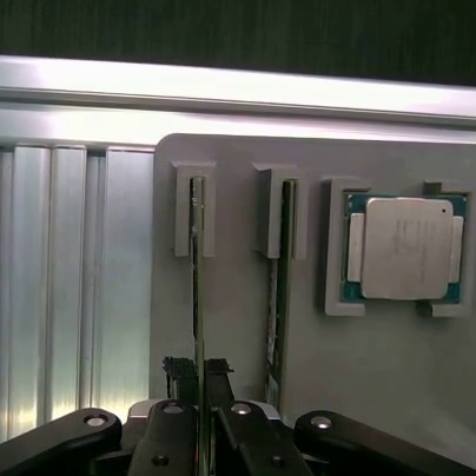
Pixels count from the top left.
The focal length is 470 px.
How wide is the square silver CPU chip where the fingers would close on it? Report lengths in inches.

1.5 inches

